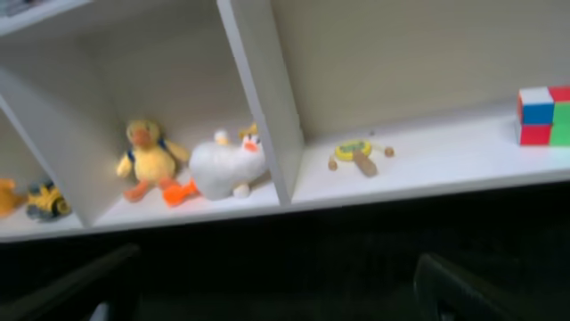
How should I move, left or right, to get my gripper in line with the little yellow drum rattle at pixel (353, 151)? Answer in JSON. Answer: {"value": "right"}
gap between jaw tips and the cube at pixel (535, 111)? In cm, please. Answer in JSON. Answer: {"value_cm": 34.1}
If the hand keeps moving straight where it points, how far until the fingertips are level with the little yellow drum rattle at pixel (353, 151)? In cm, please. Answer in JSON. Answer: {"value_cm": 29.1}
